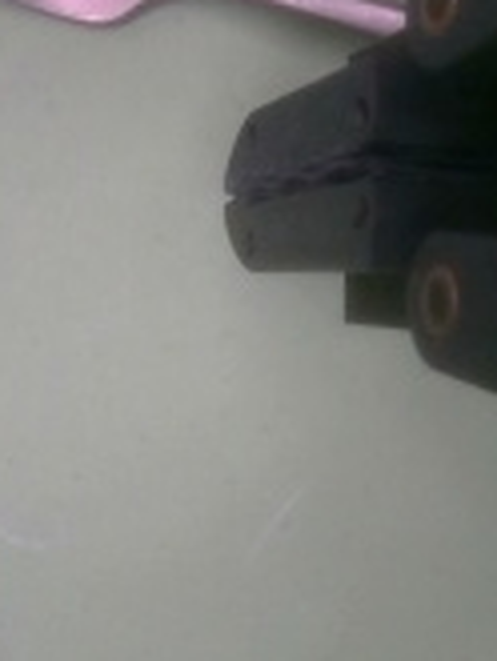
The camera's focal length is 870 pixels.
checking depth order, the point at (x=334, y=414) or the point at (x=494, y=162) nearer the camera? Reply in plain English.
That would be the point at (x=494, y=162).
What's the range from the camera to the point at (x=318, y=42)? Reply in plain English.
The camera is 0.119m from the point at (x=318, y=42).
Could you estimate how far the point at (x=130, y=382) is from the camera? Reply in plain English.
About 0.131m from the camera.
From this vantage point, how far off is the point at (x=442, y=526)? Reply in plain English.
0.126m, roughly.
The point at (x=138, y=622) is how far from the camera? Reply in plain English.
Roughly 0.136m.
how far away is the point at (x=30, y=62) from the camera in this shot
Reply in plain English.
Close to 0.127m.
